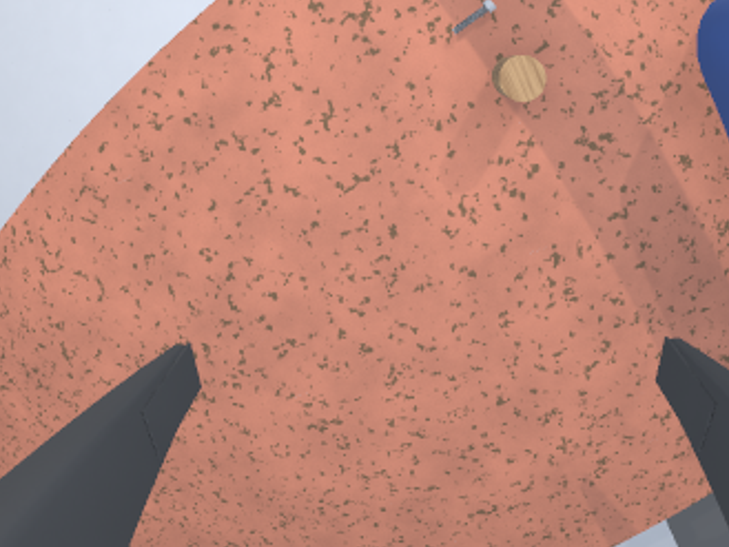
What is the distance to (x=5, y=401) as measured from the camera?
0.469 metres

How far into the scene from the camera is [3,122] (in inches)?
48.57

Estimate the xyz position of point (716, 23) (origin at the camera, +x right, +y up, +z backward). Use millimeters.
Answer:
(211, 154, -257)

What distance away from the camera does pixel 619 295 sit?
0.356m

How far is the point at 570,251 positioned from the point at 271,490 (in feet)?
1.071

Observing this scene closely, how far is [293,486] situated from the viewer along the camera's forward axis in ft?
1.489

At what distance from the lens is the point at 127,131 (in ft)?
1.154

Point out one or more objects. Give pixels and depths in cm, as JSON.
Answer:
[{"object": "cylinder", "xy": [519, 78], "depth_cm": 27.7}, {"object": "bolt", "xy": [477, 14], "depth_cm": 29.4}]

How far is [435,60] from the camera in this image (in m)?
0.313

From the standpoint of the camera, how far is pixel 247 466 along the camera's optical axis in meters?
0.451

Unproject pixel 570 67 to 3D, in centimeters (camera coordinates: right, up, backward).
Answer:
(12.6, 12.8, -30.4)

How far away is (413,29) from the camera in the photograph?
0.307 meters
